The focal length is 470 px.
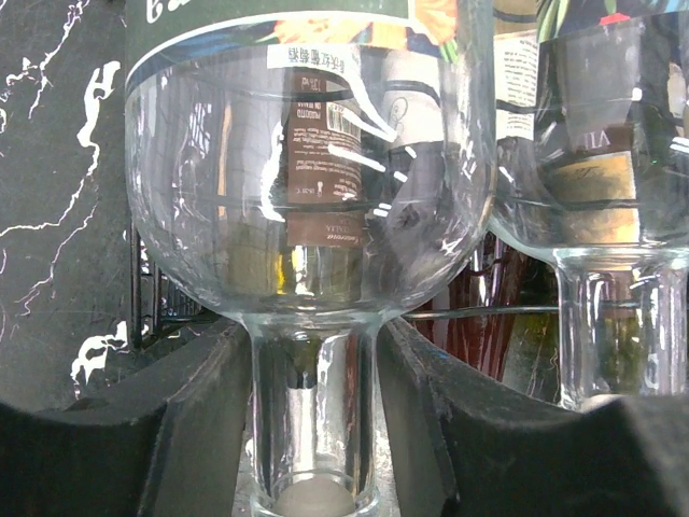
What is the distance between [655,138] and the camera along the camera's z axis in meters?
0.116

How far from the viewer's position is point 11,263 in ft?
0.809

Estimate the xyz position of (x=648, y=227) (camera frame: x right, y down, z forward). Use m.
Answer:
(0.077, -0.008, 0.122)

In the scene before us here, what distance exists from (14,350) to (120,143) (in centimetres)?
12.9

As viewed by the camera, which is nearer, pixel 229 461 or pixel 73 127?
pixel 229 461

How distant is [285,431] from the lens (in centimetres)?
11.2

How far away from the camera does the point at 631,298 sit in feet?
0.421

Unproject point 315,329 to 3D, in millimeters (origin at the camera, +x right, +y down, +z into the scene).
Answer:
(-7, 16, 107)

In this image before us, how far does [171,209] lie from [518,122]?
0.096 metres

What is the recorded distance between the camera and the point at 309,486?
0.111m

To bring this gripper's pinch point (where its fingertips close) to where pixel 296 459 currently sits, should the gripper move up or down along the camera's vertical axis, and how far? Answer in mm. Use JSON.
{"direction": "down", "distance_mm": 29}

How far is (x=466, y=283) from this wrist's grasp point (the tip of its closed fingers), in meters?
0.111

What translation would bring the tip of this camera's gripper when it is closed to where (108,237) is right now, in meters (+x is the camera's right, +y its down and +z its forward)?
(-0.124, -0.031, 0.108)

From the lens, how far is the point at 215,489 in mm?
99

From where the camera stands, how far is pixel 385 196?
0.095 metres

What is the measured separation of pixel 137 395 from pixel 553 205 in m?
0.113

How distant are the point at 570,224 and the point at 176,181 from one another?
0.334ft

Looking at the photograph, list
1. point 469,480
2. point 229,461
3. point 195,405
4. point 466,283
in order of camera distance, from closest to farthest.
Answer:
point 469,480 < point 195,405 < point 229,461 < point 466,283

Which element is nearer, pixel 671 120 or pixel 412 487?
pixel 412 487

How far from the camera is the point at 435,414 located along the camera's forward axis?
3.01 inches

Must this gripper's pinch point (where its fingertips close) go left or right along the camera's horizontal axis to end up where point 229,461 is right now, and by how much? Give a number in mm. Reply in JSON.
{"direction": "left", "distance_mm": 18}

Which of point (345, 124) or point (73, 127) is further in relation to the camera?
point (73, 127)

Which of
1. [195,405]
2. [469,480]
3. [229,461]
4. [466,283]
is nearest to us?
[469,480]

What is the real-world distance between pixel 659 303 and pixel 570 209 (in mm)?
35

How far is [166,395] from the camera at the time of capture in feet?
0.255

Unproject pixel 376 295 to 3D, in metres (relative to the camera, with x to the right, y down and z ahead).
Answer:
(0.007, 0.008, 0.102)

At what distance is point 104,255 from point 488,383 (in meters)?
0.235
